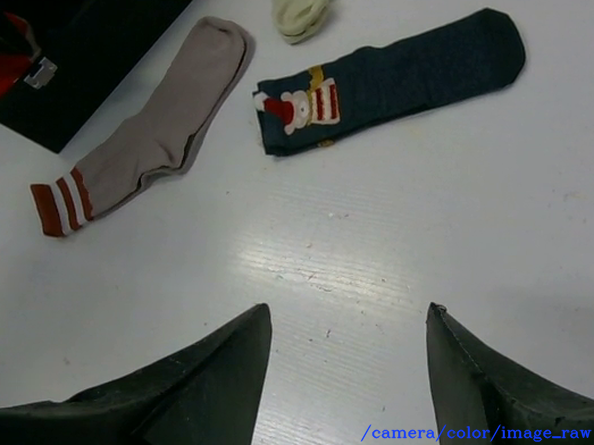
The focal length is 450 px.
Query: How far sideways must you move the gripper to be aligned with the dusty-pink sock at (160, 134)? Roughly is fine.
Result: left by 20 cm
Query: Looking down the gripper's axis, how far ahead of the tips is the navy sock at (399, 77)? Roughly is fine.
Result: ~30 cm
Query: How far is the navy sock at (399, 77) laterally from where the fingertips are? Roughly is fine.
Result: right by 4 cm
